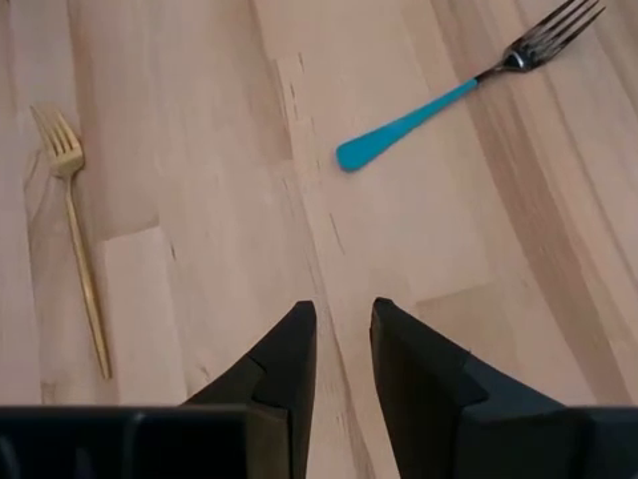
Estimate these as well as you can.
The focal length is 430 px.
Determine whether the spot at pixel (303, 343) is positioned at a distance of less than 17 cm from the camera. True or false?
True.

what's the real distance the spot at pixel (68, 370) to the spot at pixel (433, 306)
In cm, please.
22.0

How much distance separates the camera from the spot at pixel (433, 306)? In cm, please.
24.2

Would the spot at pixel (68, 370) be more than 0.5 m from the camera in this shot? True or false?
False.

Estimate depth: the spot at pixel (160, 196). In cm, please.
27.3

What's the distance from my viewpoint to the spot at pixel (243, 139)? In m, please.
0.276

